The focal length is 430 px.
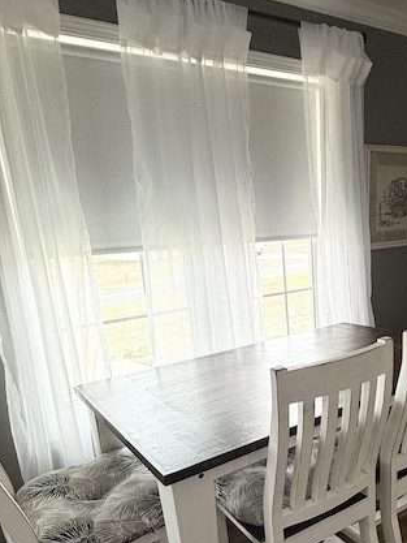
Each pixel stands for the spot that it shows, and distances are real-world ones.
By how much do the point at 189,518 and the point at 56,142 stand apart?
1459 millimetres

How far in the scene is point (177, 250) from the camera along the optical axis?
6.77 ft

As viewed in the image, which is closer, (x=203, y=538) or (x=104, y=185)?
(x=203, y=538)

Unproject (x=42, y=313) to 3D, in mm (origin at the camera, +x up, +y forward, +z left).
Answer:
(-190, 1805, 609)

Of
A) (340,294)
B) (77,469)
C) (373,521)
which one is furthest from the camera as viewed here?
(340,294)

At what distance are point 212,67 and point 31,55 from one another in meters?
0.74

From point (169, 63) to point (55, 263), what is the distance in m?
0.99

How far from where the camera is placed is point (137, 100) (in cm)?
204

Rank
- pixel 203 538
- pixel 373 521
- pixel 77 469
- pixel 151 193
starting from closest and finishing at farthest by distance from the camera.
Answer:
pixel 203 538 < pixel 373 521 < pixel 77 469 < pixel 151 193

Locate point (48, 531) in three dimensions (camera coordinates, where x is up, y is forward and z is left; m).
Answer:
(-0.79, 1.25, 0.46)

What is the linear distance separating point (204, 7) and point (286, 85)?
0.54 m

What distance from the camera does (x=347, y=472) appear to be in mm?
1257

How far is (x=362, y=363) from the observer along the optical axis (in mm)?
1146

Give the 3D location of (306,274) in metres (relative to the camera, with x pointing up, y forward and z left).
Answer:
(-0.04, 2.61, -0.64)

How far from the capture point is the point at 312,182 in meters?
2.49

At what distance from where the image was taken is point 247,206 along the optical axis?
221cm

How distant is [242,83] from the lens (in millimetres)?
2240

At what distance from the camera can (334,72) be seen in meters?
2.48

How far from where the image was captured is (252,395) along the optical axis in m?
1.49

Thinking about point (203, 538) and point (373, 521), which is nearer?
point (203, 538)

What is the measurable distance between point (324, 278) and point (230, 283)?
2.19 ft

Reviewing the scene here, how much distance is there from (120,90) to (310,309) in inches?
57.8
